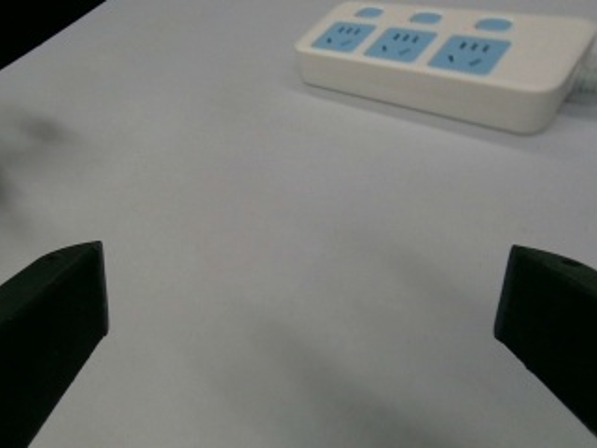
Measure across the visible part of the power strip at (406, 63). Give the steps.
True size: about 16.1 cm
Opposite edges: (296, 55), (573, 77)
Size in pixels = sqrt((573 - 296)^2 + (77 - 55)^2) = 278 px
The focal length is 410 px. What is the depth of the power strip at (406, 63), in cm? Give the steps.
Distance from the camera = focal length * true size / size in pixels = 410 * 16.1 / 278 = 23.7 cm
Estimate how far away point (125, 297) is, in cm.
22.8
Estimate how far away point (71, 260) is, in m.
0.080
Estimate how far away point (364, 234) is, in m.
0.208
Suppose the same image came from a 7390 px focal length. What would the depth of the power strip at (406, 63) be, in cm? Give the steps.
Distance from the camera = focal length * true size / size in pixels = 7390 * 16.1 / 278 = 428.0 cm
